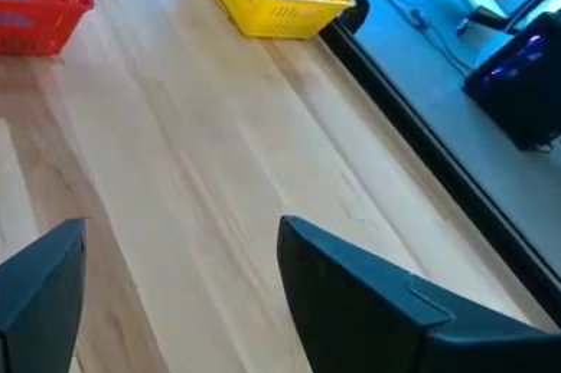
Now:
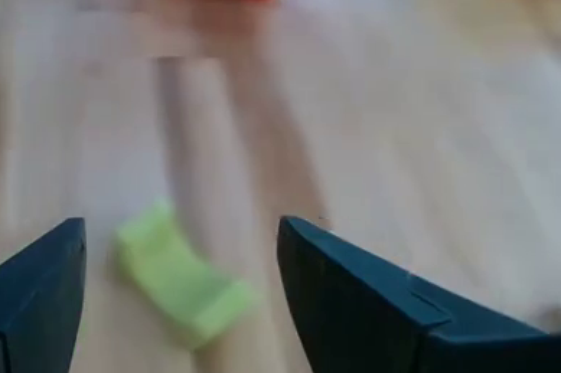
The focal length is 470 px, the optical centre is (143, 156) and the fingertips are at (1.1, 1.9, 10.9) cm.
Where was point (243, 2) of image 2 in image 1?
[25, 59]
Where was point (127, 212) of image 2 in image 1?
out of view
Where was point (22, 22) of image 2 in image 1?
out of view
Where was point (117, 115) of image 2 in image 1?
out of view
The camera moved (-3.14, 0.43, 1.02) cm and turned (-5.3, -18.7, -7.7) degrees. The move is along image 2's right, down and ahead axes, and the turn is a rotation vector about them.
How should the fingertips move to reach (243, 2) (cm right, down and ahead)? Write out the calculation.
Same point in image 1: (25, 59)
Lens distortion: small
Corrected for the turn = (25, 59) rotated by (5.3, 18.7, 7.7) degrees = (197, 10)
Parallax in x = 197 - 243 = -46 px
Pixels from centre = 197 - 143 = 54 px
Depth = (focal length * move right - pixels from centre * move ahead) / parallax = (470 * (-3.14) - 54 * 1.02) / (-46) = (-1475.8 - 55.08) / (-46) = -1530.88 / (-46) = 33.3 cm
Right of the camera = (x - centre x) * depth / focal length = (243 - 143) * 33.3 / 470 = 7.1 cm
Down from the camera = (y - centre y) * depth / focal length = (2 - 156) * 33.3 / 470 = -10.9 cm
Offset = (right, down, depth) - fingertips = (7.1, -10.9, 33.3) - (1.1, 1.9, 10.9) = (6.0, -12.8, 22.4) cm
Would closing now pinch that exact spot? no
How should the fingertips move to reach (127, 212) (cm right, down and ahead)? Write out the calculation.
Same point in image 1: out of view, so can't triangulate
Depth by eye ~ 24.3 cm
Right of the camera = (x - centre x) * depth / focal length = (127 - 143) * 24.3 / 470 = -0.8 cm
Down from the camera = (y - centre y) * depth / focal length = (212 - 156) * 24.3 / 470 = 2.9 cm
Offset = (right, down, depth) - fingertips = (-0.8, 2.9, 24.3) - (1.1, 1.9, 10.9) = (-1.9, 1.0, 13.4) cm
Would closing now pinch that exact spot? no
